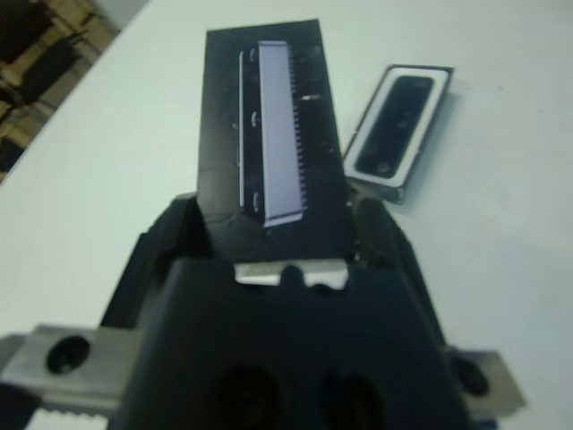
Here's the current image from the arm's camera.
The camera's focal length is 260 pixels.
The width across the lid near column 269, row 152 works out to 5.4 cm.
Of the lid near column 269, row 152 and the box near column 397, row 125, the lower depth value goes to the lid.
